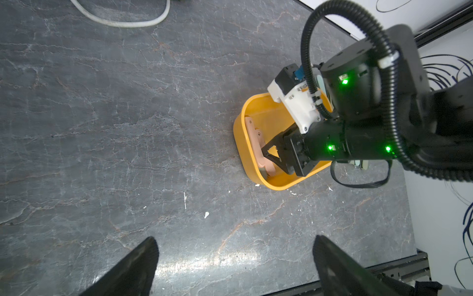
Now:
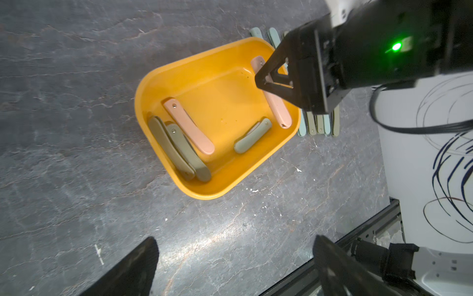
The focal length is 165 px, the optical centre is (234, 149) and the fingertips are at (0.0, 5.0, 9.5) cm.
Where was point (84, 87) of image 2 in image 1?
[199, 88]
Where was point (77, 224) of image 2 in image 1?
[177, 174]
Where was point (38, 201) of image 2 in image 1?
[161, 150]
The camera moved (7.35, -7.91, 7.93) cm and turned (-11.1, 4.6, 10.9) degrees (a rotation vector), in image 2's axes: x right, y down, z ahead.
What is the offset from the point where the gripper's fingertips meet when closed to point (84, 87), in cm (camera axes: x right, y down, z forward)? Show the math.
Match in image 1: (199, 88)
Lens distortion: small
Corrected for the turn = (199, 88) rotated by (11.1, -4.6, -10.9) degrees = (165, 57)
Disparity in x = 165 - 84 = 81 px
Pixels from centre = 165 - 234 = -69 px
Depth = (focal length * move right - pixels from centre * move ahead) / disparity = (165 * 7.35 - (-69) * 7.93) / 81 = (1212.75 - (-547.17)) / 81 = 1759.92 / 81 = 21.7 cm
Right of the camera: about -19.7 cm
Down from the camera: about -7.7 cm
Offset = (right, down, depth) - fingertips = (-19.7, -7.7, 21.7) - (0.0, 5.0, 9.5) = (-19.7, -12.7, 12.2) cm
Between the fingers? no
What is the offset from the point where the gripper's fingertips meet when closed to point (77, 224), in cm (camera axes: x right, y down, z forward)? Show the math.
Match in image 1: (177, 174)
Lens distortion: small
Corrected for the turn = (177, 174) rotated by (11.1, -4.6, -10.9) degrees = (166, 154)
Disparity in x = 166 - 77 = 89 px
Pixels from centre = 166 - 234 = -68 px
Depth = (focal length * move right - pixels from centre * move ahead) / disparity = (165 * 7.35 - (-68) * 7.93) / 89 = (1212.75 - (-539.24)) / 89 = 1751.99 / 89 = 19.7 cm
Right of the camera: about -18.8 cm
Down from the camera: about 8.3 cm
Offset = (right, down, depth) - fingertips = (-18.8, 8.3, 19.7) - (0.0, 5.0, 9.5) = (-18.8, 3.3, 10.2) cm
Between the fingers? no
